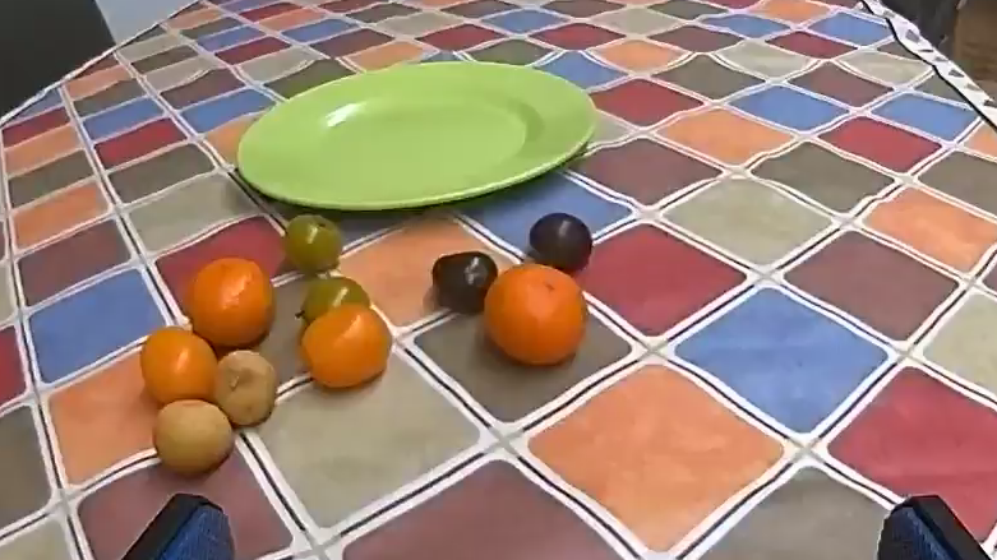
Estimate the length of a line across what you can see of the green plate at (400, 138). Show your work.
Real span ≈ 21.7 cm
Edge pixels: (237, 160), (595, 109)
Span in pixels = √((595 − 237)² + (160 − 109)²) = 362 px
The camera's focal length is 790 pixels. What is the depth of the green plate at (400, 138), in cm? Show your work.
Depth = focal length × real span ÷ span in pixels = 790 × 21.7 ÷ 362 = 47.4 cm
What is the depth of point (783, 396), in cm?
28.5
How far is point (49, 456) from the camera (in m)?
0.258
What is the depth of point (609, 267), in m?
0.362
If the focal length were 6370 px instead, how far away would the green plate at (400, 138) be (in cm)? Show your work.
Depth = focal length × real span ÷ span in pixels = 6370 × 21.7 ÷ 362 = 381.8 cm
